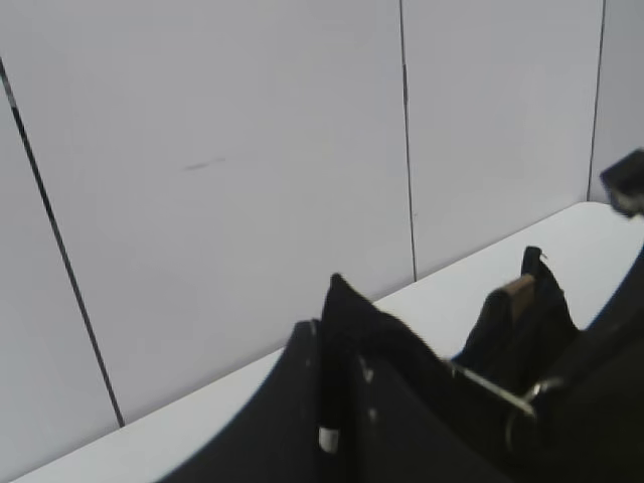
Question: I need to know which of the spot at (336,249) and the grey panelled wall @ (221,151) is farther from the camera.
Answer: The spot at (336,249), by depth.

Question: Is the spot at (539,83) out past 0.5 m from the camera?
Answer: yep

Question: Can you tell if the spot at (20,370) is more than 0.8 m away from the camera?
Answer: nope

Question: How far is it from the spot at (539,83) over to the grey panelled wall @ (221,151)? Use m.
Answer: I'd say 0.521 m.

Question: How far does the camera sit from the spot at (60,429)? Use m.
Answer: 0.500 m, roughly.

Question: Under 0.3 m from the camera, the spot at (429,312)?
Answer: nope

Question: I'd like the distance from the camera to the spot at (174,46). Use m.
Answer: I'd estimate 0.475 m.

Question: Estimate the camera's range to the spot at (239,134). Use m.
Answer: I'd say 0.533 m.

